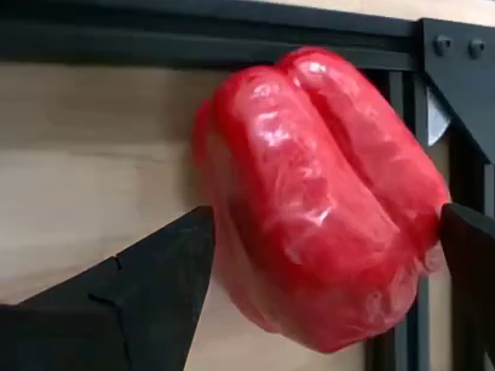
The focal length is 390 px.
To aim at the frame rail at (168, 37), where should the TCP go, across and up or down?
A: 51 mm to the right; 46 mm down
B: 51 mm to the left; 46 mm down
C: 51 mm to the left; 46 mm up
D: 51 mm to the right; 46 mm up
C
Where is the red pepper at (317, 196) left-right relative to the gripper fingers, and how far? [mm] Roughly is fine.
5 mm to the left.
In the direction the gripper is pointing, how far off is the frame rail at (168, 37)?
A: 16 mm
B: 33 mm
B
